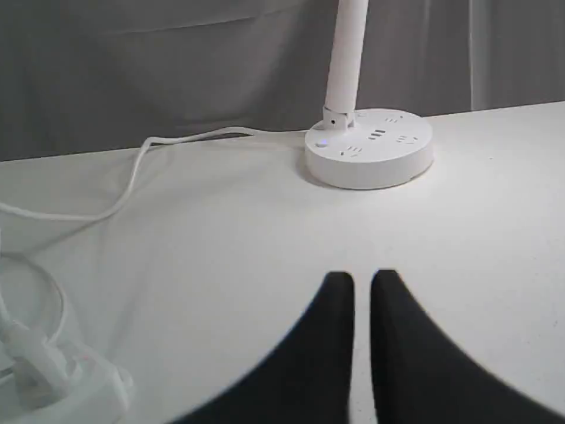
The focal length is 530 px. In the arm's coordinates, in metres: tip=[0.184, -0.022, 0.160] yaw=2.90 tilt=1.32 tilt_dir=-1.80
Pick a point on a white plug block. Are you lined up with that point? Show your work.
White plug block: pixel (49, 377)
Spot straight below the gripper: below the picture
Offset right in the picture ≈ -0.185 m
Offset up in the picture ≈ 0.106 m
Picture right, in the arm's axes = (cos(yaw), sin(yaw)) = (cos(2.90), sin(2.90)) = (-0.971, 0.239)
Picture up, in the arm's axes = (-sin(yaw), cos(yaw)) = (-0.239, -0.971)
Move = offset right × picture right + offset up × picture up = -0.185 × (-0.971, 0.239) + 0.106 × (-0.239, -0.971) = (0.154, -0.147) m
Target = tip + move = (0.184, -0.022) + (0.154, -0.147) = (0.338, -0.169) m
Distance to move = √(0.154² + (-0.147)²) = 0.213 m
Lined up (within 0.02 m)? 0.213 ≥ 0.02, so no
